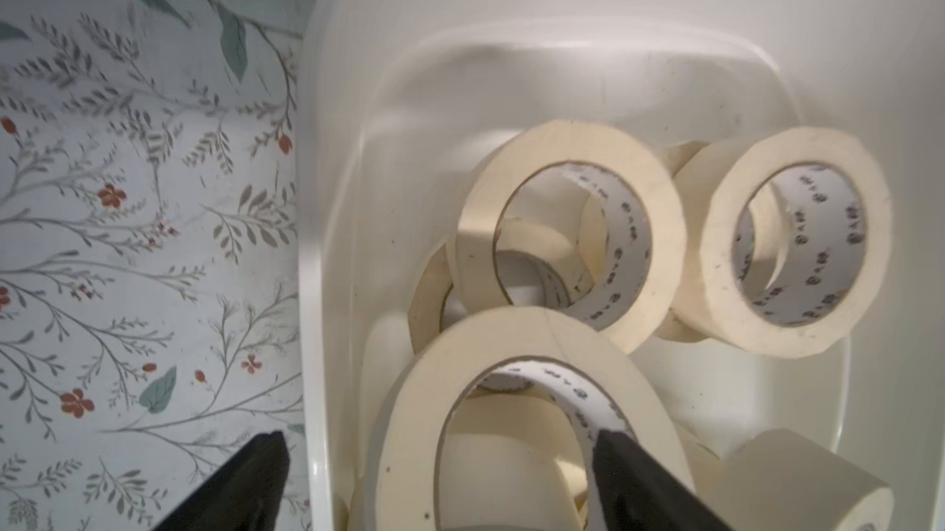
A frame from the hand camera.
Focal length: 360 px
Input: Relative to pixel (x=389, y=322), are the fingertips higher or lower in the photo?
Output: lower
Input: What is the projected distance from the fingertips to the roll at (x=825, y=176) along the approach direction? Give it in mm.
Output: around 124 mm
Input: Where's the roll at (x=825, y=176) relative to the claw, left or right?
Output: right
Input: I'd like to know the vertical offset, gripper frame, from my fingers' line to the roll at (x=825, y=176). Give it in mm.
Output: up 33 mm
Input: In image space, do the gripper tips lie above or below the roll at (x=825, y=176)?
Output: below
